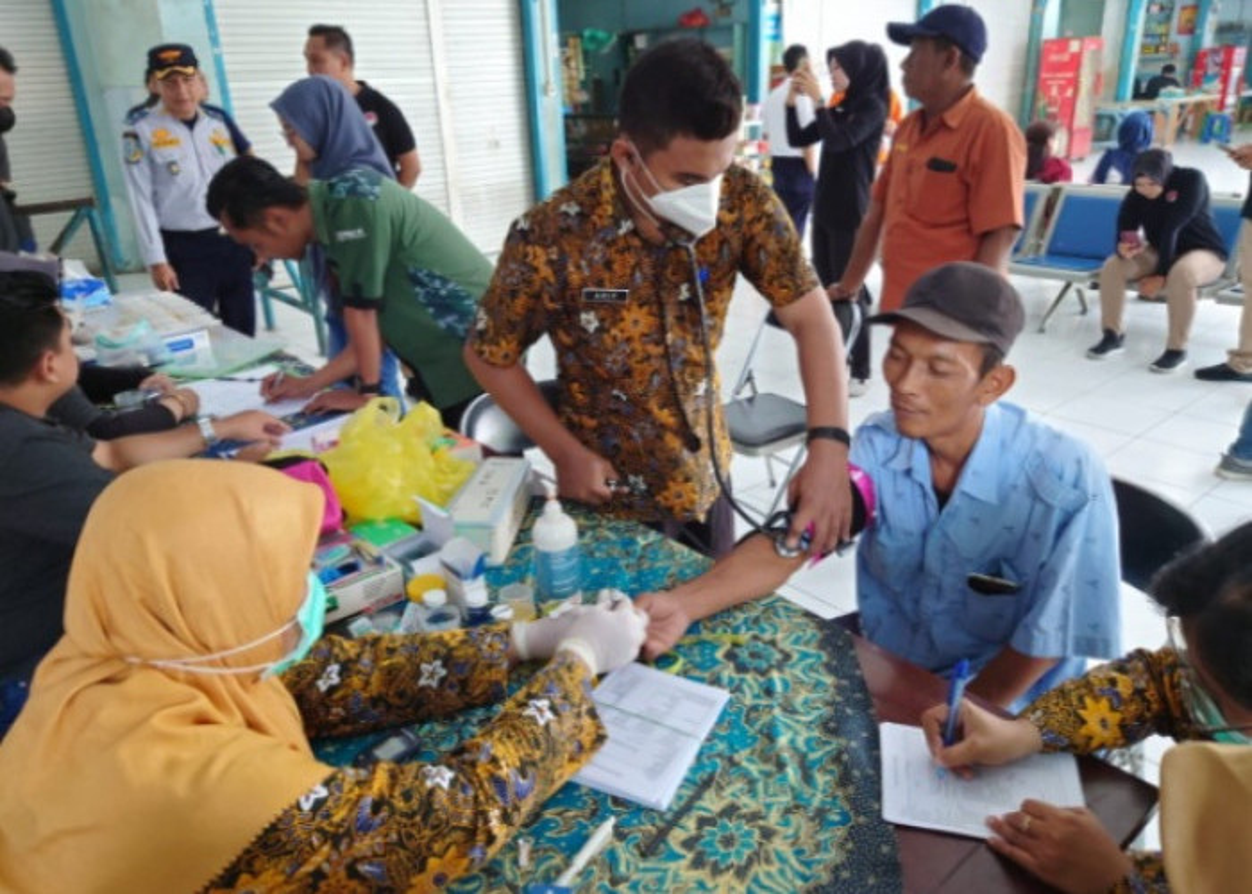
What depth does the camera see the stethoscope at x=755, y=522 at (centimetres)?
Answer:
168 centimetres
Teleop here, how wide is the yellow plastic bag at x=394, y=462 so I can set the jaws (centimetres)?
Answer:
23 centimetres
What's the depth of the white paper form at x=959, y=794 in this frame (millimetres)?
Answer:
1241 millimetres
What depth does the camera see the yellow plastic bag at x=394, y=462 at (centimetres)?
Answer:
176 centimetres
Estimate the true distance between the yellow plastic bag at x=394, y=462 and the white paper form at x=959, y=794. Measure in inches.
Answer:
38 inches
